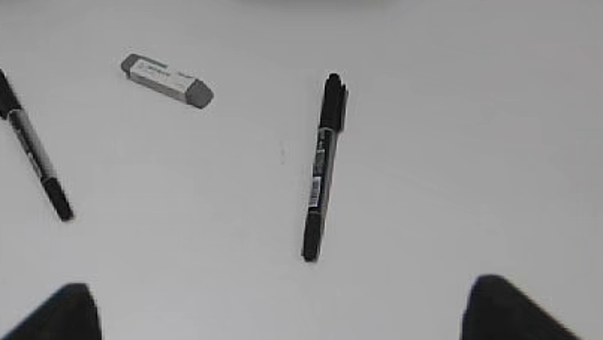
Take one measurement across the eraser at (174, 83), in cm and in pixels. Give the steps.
Actual span: about 6.5 cm
Opposite edges: (124, 61), (212, 100)
Span in the image = sqrt((212 - 124)^2 + (100 - 61)^2) = 96 px
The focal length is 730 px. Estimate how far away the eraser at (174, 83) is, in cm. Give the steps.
Depth = focal length * actual span / span in the image = 730 * 6.5 / 96 = 49.4 cm
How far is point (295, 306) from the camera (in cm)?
38.6
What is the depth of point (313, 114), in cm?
46.7
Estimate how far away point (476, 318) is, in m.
0.111
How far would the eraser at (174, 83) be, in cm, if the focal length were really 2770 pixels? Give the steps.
Depth = focal length * actual span / span in the image = 2770 * 6.5 / 96 = 187.6 cm
